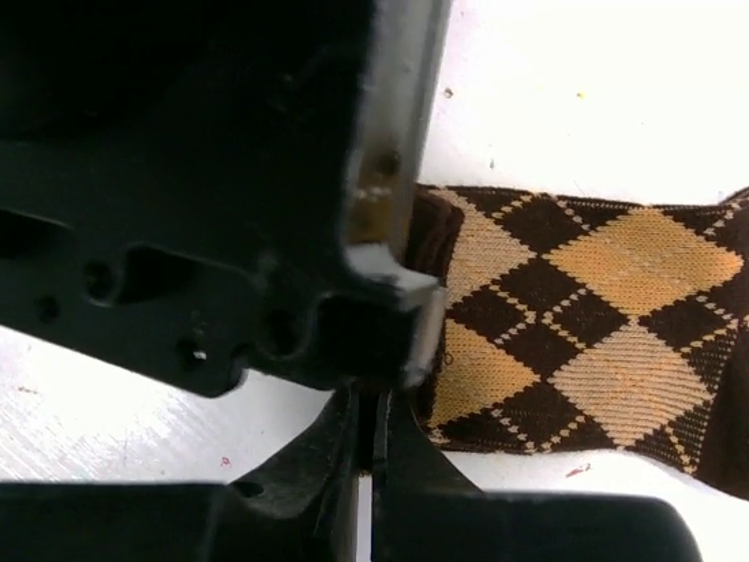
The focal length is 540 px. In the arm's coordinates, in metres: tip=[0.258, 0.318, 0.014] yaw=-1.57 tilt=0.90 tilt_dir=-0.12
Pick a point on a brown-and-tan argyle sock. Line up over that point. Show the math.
Brown-and-tan argyle sock: pixel (645, 330)
Spot straight below the gripper: (371, 390)
Offset right in the picture ≈ 0.085 m
Offset up in the picture ≈ 0.017 m
Picture right, in the arm's axes = (cos(yaw), sin(yaw)) = (cos(-1.57), sin(-1.57)) = (0.001, -1.000)
Picture up, in the arm's axes = (-sin(yaw), cos(yaw)) = (1.000, 0.001)
Move = offset right × picture right + offset up × picture up = 0.085 × (0.001, -1.000) + 0.017 × (1.000, 0.001) = (0.017, -0.085) m
Target = tip + move = (0.258, 0.318) + (0.017, -0.085) = (0.275, 0.233) m
Distance to move = √(0.017² + (-0.085)²) = 0.087 m
Lined up already (within 0.02 m)? 0.087 ≥ 0.02, so no
